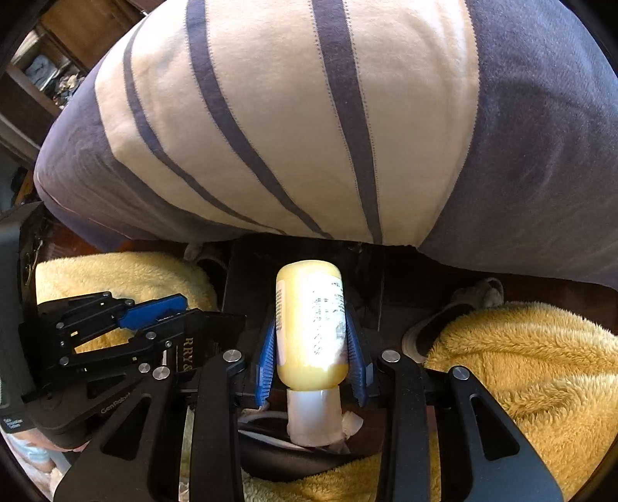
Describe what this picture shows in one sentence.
A black gripper with blue pads holds a small yellow bottle with its whitish cap pointing down, in front of a striped cushion and fuzzy yellow fabric.
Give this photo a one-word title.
Grasp
Of the yellow bottle at <309, 324> and the surface at <301, 168>, which one is farther from the camera?
The surface at <301, 168> is more distant.
Can you tell how far the white cap at <315, 417> is from the camera?
That's 7.7 cm.
How far is the surface at <314, 403> located from the white cap at <315, 417>?
That's roughly 0.6 cm.
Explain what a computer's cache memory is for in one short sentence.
It keeps frequently used data close to the processor so it can be reached faster.
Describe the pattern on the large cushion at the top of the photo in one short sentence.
It has dark purplish-grey stripes across a cream section.
